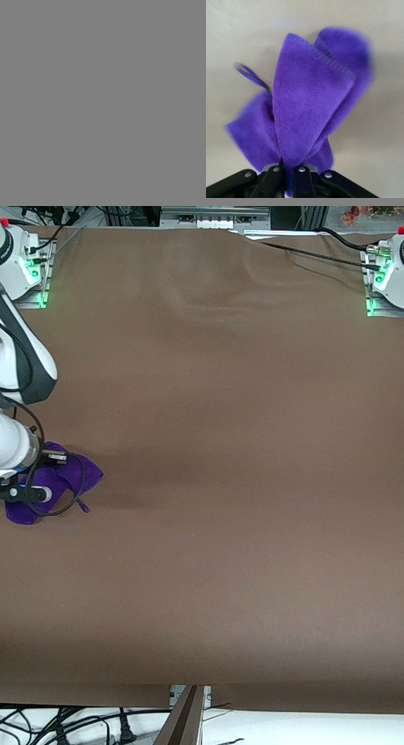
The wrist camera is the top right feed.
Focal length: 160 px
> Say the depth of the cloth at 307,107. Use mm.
~152 mm
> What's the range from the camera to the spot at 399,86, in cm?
~21.3 cm
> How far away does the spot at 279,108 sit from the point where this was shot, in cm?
~15.3 cm
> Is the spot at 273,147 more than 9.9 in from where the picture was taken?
No
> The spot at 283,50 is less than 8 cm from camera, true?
No
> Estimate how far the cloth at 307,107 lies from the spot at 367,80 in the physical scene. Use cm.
~9.6 cm
